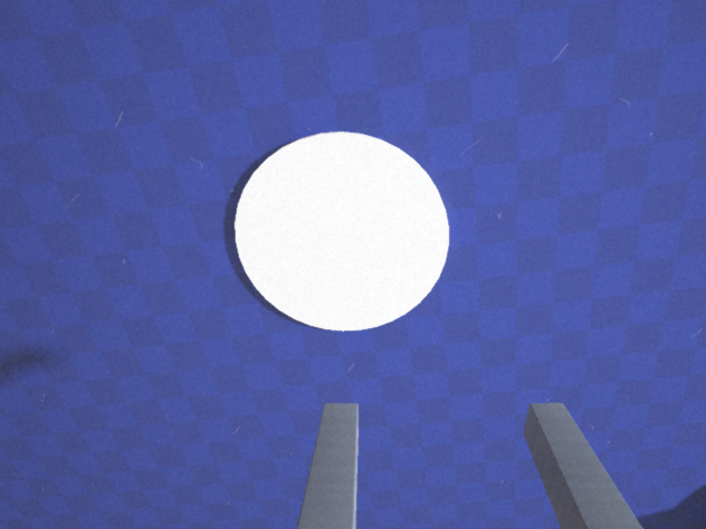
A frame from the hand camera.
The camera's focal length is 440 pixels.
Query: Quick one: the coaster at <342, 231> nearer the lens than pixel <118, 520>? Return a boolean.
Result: true
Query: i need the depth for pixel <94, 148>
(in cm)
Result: 20.6 cm
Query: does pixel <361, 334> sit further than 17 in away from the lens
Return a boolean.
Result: false
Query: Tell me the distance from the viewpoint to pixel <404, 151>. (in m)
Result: 0.198 m
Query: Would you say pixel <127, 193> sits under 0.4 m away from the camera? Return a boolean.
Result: true
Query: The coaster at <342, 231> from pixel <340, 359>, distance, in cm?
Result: 8.1 cm
